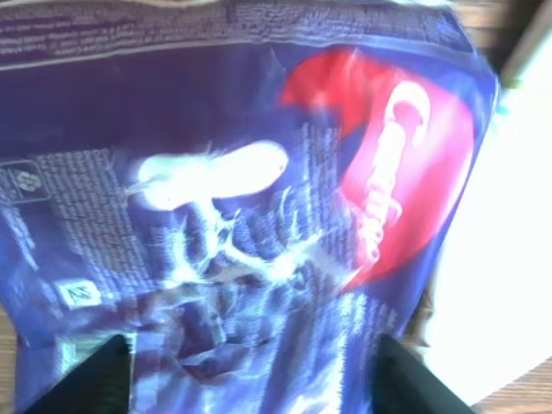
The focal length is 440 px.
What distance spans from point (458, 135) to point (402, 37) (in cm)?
2.1

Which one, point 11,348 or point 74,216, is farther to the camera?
point 11,348

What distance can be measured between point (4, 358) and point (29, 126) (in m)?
0.15

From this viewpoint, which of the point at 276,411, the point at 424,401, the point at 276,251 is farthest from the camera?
the point at 276,411

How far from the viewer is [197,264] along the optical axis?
9.3 centimetres

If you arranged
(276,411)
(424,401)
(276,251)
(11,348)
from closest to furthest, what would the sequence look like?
(424,401) → (276,251) → (276,411) → (11,348)

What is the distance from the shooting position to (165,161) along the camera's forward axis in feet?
0.26

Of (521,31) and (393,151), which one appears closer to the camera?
(393,151)

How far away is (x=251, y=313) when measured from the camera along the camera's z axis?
0.332ft

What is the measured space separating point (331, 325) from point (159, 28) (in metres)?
0.07

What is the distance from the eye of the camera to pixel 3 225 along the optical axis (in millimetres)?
87

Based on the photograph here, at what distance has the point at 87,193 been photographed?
8.3cm

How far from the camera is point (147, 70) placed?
0.08 metres

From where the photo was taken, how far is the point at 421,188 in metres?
0.09

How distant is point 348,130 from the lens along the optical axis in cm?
8.3

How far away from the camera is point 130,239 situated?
0.09 metres

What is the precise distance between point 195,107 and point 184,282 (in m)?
0.04

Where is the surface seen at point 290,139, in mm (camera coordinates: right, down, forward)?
(3, -12, 82)

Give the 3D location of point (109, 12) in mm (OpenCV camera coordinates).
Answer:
(-30, -36, 78)

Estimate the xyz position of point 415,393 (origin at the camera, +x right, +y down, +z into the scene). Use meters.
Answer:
(0.022, 0.029, 0.070)

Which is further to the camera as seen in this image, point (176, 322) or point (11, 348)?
point (11, 348)

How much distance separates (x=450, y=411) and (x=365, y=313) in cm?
3.9
